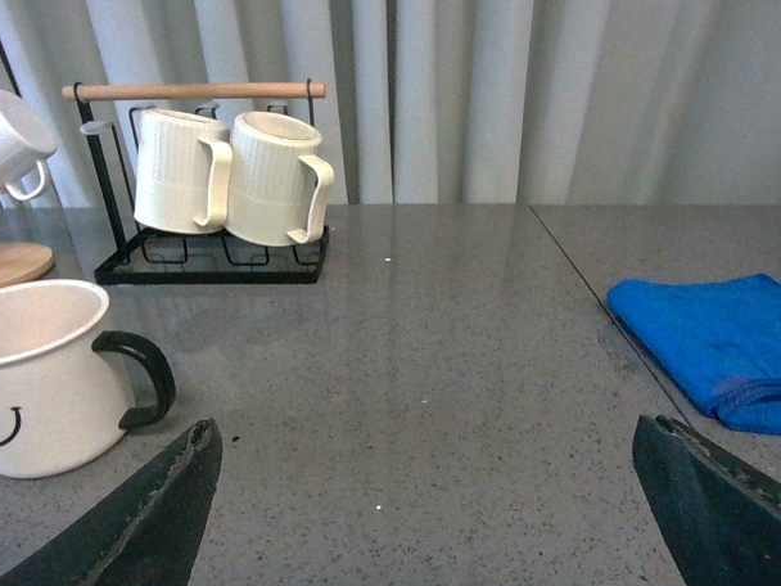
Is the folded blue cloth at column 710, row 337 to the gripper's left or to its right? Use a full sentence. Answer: Relative to the end effector, the folded blue cloth at column 710, row 337 falls on the right.
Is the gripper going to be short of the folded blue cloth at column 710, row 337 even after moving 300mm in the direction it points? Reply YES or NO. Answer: NO.
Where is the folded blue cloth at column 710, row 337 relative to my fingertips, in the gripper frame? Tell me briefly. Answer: Move 244mm right, 134mm down and 243mm forward.
